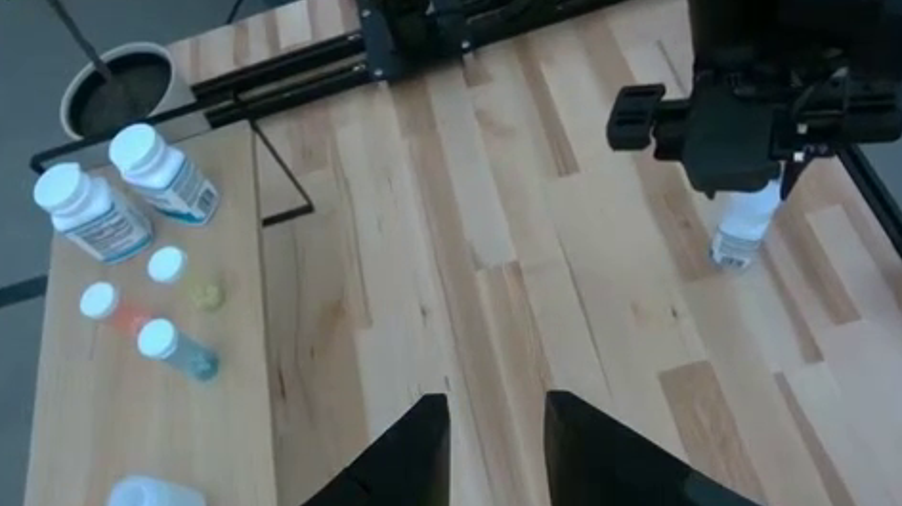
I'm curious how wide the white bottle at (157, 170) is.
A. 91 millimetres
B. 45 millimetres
B. 45 millimetres

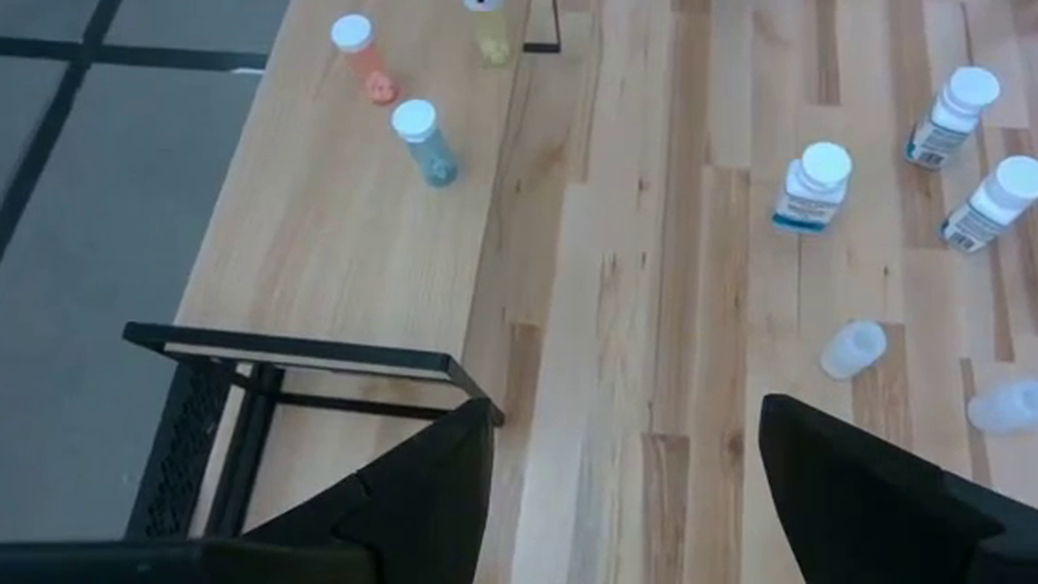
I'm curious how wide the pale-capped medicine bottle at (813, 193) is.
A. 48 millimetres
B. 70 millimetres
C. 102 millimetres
A. 48 millimetres

